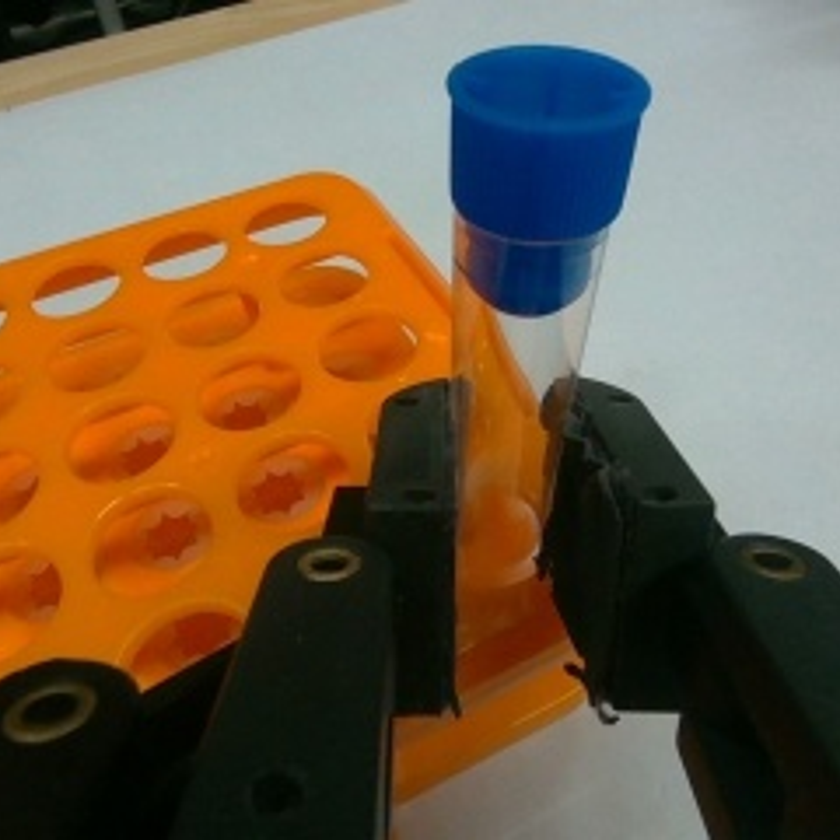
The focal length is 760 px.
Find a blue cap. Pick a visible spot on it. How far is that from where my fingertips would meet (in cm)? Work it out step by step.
Where the fingertips would meet: pixel (498, 472), depth: about 11.4 cm
Blue cap: pixel (551, 99), depth: about 5.5 cm
Forward = object depth - fingertip depth = 5.5 - 11.4 = -5.9 cm
Right of the fingertips: about -0.1 cm
Down from the fingertips: about -3.1 cm
Total distance = sqrt(forward^2 + right^2 + down^2) = sqrt((-5.9)^2 + (-0.1)^2 + (-3.1)^2) = 6.7 cm
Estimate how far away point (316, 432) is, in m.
0.128
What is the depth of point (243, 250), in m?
0.161
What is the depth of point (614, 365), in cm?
20.0
